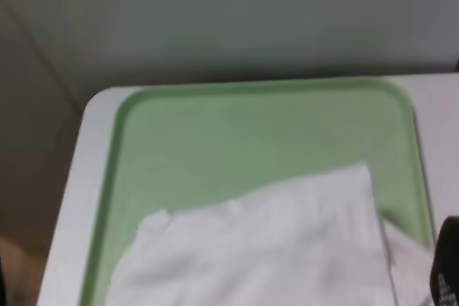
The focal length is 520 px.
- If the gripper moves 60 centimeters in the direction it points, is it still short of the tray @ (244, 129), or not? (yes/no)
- No.
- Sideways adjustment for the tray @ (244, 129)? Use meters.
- Right: 0.045 meters.
